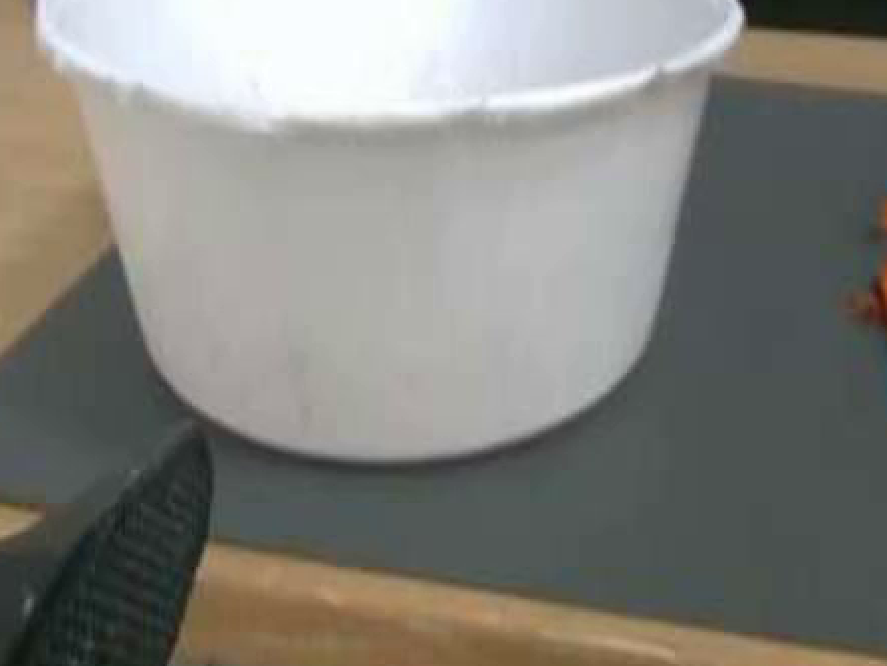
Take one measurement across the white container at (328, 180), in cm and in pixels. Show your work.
Physical size ≈ 18.1 cm
Endpoints: (101, 180), (684, 180)
Size in the image = 684 - 101 = 583 px
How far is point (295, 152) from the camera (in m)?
0.264
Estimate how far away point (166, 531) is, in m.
0.100
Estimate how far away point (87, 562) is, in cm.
8.6
